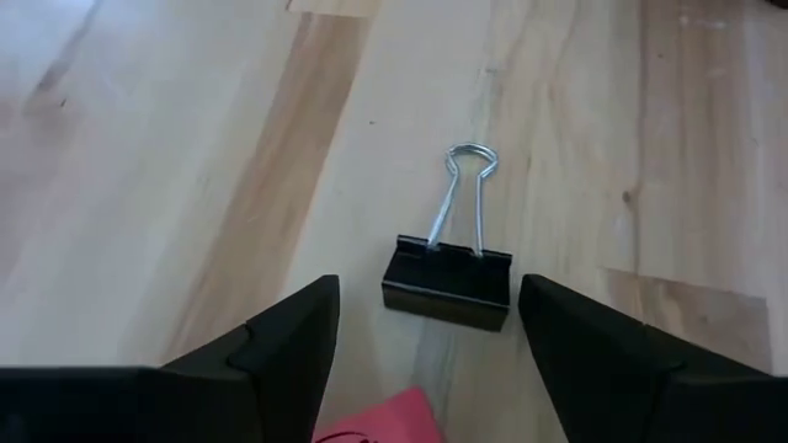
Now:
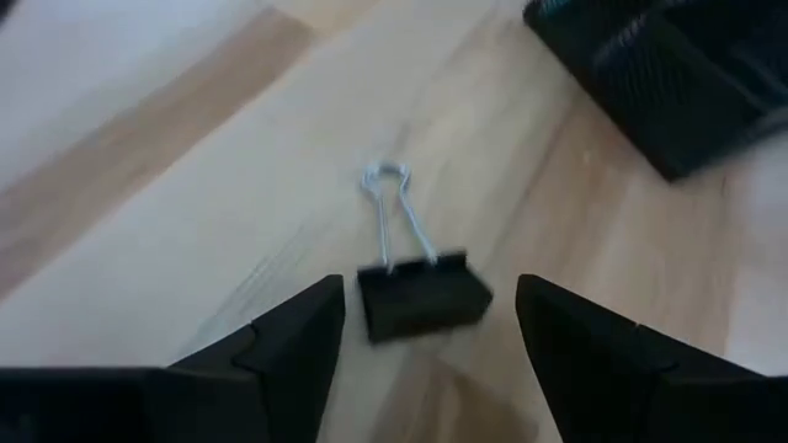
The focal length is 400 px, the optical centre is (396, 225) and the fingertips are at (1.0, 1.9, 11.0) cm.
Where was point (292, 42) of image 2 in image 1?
[345, 40]
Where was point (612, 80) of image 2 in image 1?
out of view
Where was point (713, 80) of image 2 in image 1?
out of view
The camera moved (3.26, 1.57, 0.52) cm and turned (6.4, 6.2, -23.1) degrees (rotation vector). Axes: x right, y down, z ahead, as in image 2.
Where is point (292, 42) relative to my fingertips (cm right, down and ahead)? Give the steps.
Match in image 1: (345, 40)
Lens distortion: small
Without the rotation = (345, 40) rotated by (-6.4, -6.2, 23.1) degrees = (371, 76)
Parallax in x = 371 - 292 = 79 px
Pixels from centre = 371 - 396 = -25 px
Depth = (focal length * move right - pixels from centre * move ahead) / parallax = (400 * 3.26 - (-25) * 0.52) / 79 = (1304 - (-13)) / 79 = 1317 / 79 = 16.7 cm
Right of the camera = (x - centre x) * depth / focal length = (292 - 396) * 16.7 / 400 = -4.3 cm
Down from the camera = (y - centre y) * depth / focal length = (42 - 225) * 16.7 / 400 = -7.6 cm
From the fingertips = (right, down, depth) - fingertips = (-4.3, -7.6, 16.7) - (1.0, 1.9, 11.0) = (-5.3, -9.5, 5.7) cm
Would closing now pinch that exact spot? no
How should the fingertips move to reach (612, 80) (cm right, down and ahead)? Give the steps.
Match in image 1: out of view, so can't triangulate
Depth by eye ≈ 15.9 cm
Right of the camera = (x - centre x) * depth / focal length = (612 - 396) * 15.9 / 400 = 8.6 cm
Down from the camera = (y - centre y) * depth / focal length = (80 - 225) * 15.9 / 400 = -5.8 cm
From the fingertips = (right, down, depth) - fingertips = (8.6, -5.8, 15.9) - (1.0, 1.9, 11.0) = (7.6, -7.7, 4.9) cm
Would closing now pinch that exact spot? no
